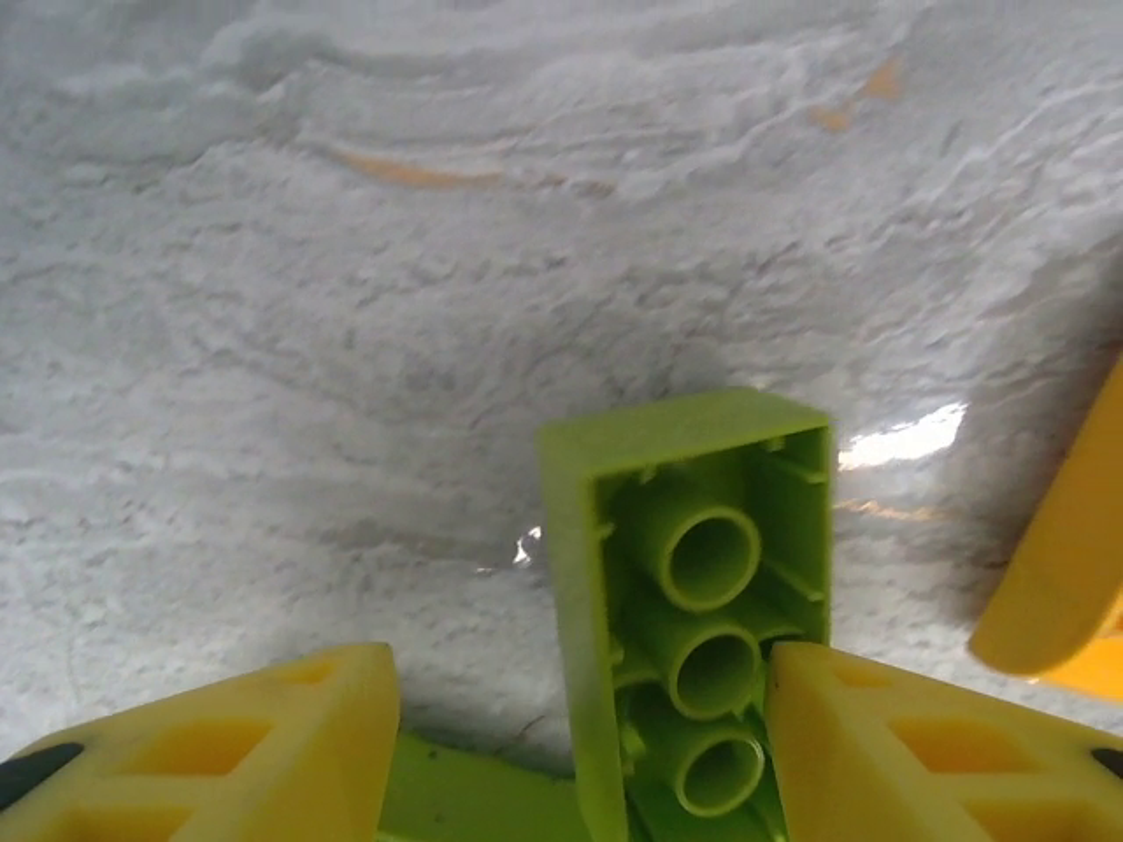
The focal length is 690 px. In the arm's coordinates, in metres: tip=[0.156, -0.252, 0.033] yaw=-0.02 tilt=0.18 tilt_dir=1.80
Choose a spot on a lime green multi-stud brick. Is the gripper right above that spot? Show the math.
Lime green multi-stud brick: at (688, 504)
Where the gripper would land: (579, 680)
Gap right in the image ≈ 0.013 m
Gap up in the image ≈ 0.026 m
Image right, in the arm's axes = (cos(yaw), sin(yaw)) = (cos(-0.02), sin(-0.02)) = (1.000, -0.020)
Image up, in the arm's axes = (-sin(yaw), cos(yaw)) = (0.020, 1.000)
Move = gap right × image right + gap up × image up = 0.013 × (1.000, -0.020) + 0.026 × (0.020, 1.000) = (0.014, 0.026) m
New position = tip + move = (0.156, -0.252) + (0.014, 0.026) = (0.170, -0.226) m
Distance to move = √(0.014² + 0.026²) = 0.030 m
Lined up (within 0.02 m)? 0.030 ≥ 0.02, so no
